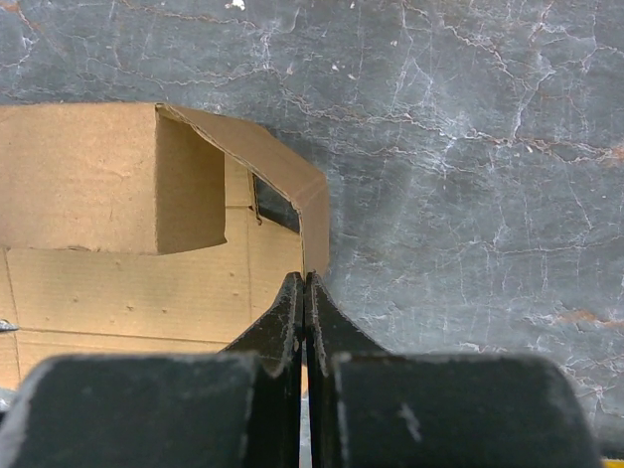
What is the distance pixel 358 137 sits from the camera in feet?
0.740

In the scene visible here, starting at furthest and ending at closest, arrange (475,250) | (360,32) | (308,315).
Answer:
(475,250), (360,32), (308,315)

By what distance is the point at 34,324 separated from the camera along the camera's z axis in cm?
26.3

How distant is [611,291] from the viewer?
0.234 m

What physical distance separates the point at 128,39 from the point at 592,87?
262 mm

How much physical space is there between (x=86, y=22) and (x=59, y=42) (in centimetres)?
2.1

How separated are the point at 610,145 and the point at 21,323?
0.388m

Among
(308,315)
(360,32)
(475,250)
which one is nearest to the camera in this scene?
(308,315)

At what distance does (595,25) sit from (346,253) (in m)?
0.181

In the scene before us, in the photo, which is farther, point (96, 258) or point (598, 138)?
point (96, 258)

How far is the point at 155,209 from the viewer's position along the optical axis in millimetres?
127

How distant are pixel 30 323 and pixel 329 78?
0.257 meters

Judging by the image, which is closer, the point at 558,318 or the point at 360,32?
the point at 360,32

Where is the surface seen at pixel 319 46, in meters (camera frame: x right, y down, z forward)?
(0.004, -0.105, 0.217)

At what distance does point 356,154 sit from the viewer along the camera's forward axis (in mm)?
228

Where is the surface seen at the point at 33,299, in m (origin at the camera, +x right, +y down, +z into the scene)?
(-0.189, 0.045, 0.259)

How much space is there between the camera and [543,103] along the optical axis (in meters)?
0.214

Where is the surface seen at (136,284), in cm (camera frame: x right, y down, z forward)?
(-11.4, 3.3, 24.9)

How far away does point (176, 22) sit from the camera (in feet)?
0.719

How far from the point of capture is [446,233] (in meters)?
0.234

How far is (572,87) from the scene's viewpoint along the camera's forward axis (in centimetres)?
21.2

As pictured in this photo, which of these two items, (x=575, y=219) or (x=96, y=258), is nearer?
(x=575, y=219)

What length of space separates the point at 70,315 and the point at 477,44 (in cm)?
30.2
